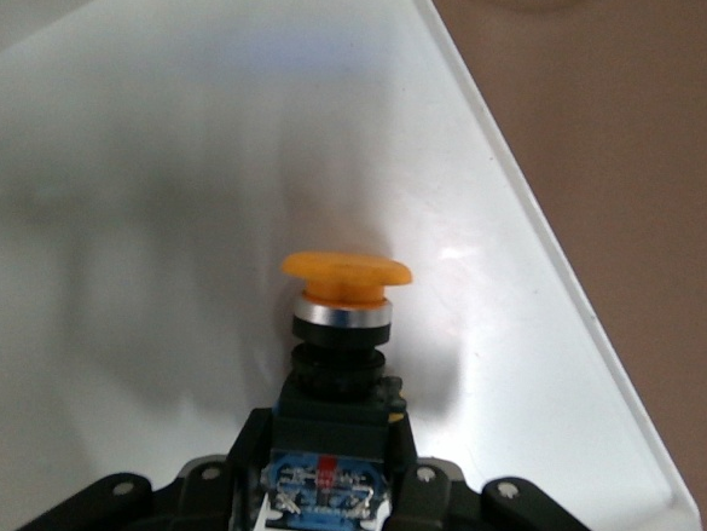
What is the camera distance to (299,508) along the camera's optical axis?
13.3cm

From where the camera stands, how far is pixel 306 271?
5.36 inches

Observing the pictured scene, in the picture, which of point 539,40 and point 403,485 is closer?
point 403,485

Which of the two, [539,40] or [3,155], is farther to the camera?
[539,40]

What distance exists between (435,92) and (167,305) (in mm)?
114

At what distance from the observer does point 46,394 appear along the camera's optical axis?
0.533ft

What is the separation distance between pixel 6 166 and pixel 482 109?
31.4 centimetres

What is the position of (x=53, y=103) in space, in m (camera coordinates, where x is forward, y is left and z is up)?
(0.147, 0.094, 0.051)

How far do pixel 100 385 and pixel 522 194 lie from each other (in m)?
0.316

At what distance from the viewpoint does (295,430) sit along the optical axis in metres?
0.130

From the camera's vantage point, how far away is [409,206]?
0.518 ft

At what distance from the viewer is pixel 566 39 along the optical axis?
0.359 metres

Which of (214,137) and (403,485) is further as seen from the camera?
(214,137)

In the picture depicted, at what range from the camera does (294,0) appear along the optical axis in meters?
0.146

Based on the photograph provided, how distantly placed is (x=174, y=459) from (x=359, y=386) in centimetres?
8.0

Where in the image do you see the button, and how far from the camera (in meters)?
(342, 298), 0.136 meters

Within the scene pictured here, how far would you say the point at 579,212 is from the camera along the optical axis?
36.5cm

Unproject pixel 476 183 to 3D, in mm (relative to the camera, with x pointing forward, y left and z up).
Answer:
(158, -42, 28)
